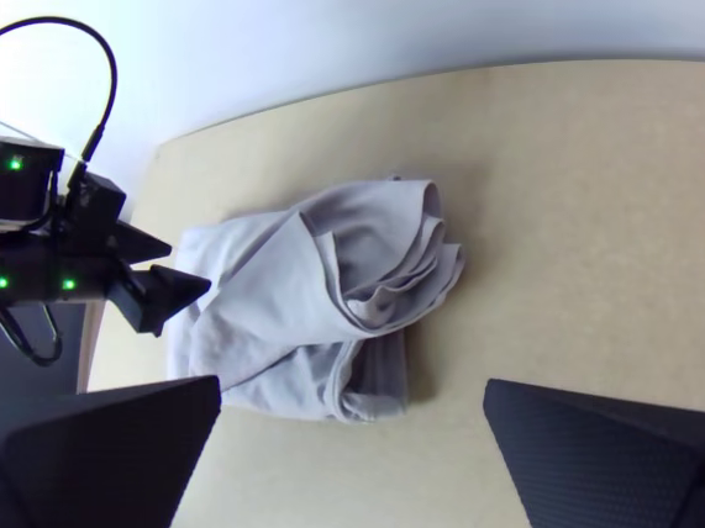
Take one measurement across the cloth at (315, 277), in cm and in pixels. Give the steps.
True size ≈ 17.5 cm
Edges: (310, 418), (319, 194)
Size in the image = √((319 − 310)² + (418 − 194)²) = 224 px
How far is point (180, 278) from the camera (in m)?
0.333
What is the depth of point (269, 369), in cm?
35.3
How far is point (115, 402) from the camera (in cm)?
6.2
